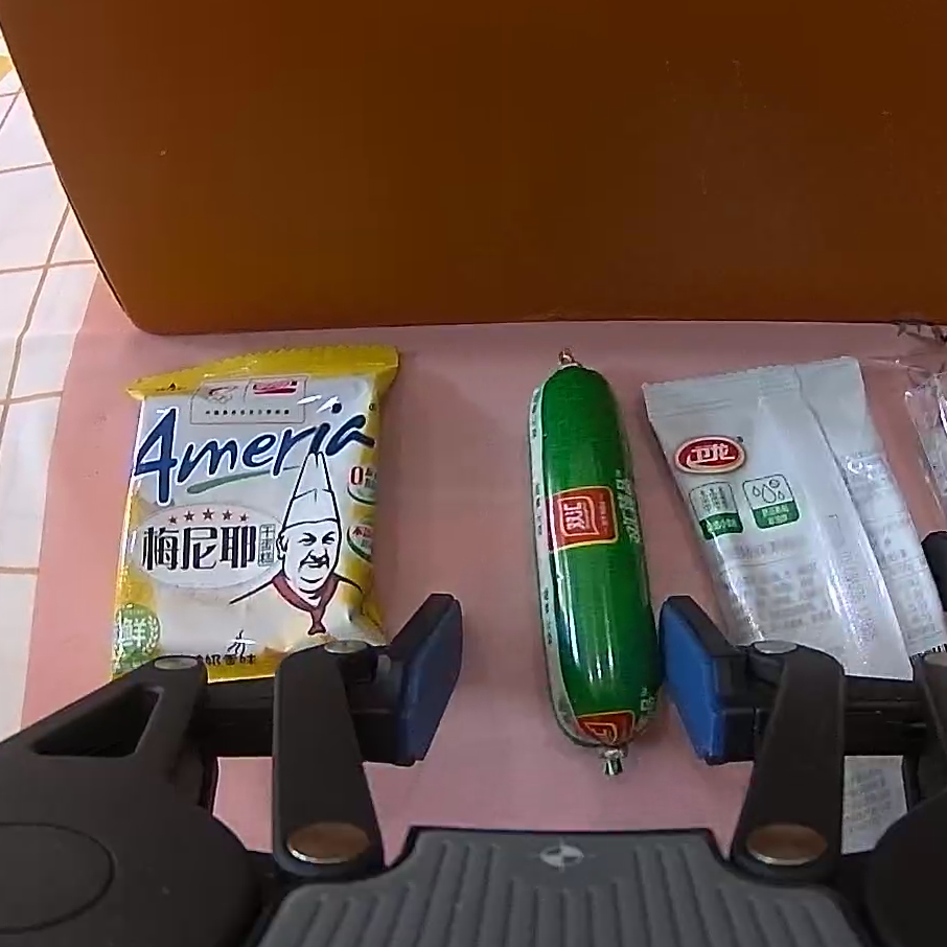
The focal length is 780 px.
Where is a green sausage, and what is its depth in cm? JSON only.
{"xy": [595, 559], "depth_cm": 15.3}
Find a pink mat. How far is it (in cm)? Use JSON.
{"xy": [475, 464], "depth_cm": 18.2}
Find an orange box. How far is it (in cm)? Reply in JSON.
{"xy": [558, 130], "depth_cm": 14.6}
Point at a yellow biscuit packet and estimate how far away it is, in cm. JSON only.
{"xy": [255, 507], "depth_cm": 15.3}
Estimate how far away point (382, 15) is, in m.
0.117
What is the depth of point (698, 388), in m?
0.197
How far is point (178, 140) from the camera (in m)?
0.133
